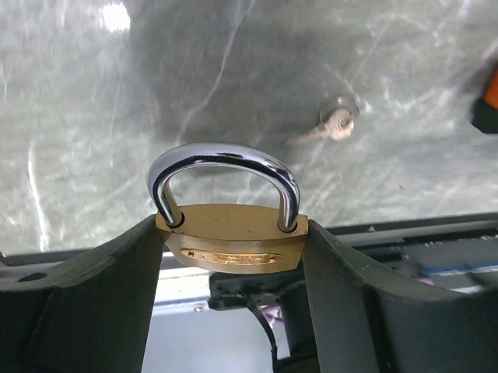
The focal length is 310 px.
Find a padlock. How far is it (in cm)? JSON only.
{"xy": [220, 237], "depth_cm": 12.6}
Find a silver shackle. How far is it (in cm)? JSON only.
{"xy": [199, 155], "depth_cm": 9.5}
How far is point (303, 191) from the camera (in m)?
0.226
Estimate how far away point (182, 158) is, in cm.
9.7
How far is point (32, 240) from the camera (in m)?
0.227
